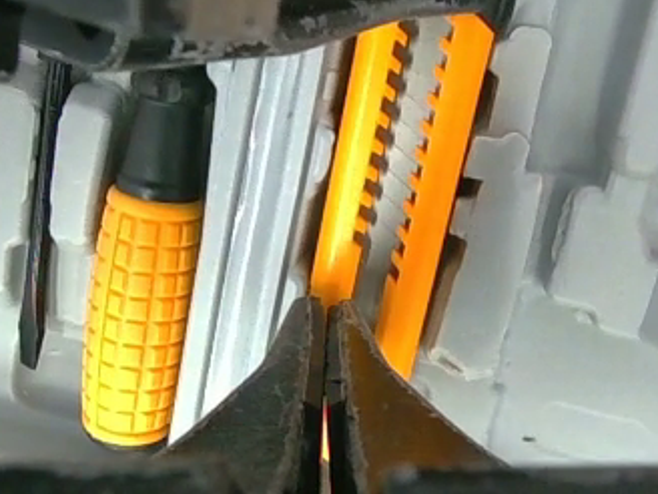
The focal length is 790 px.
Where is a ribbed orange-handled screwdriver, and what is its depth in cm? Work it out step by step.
Location: (149, 233)
Edges: (96, 247), (195, 263)
Span in pixels = √((195 - 96)² + (263 - 247)²) = 100 px
True span ≈ 2.0 cm
Distance from the camera = focal length · true span / span in pixels = 790 · 2.0 / 100 = 15.8 cm
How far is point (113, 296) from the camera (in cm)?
15.2
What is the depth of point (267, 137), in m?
0.143
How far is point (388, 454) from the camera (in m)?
0.079
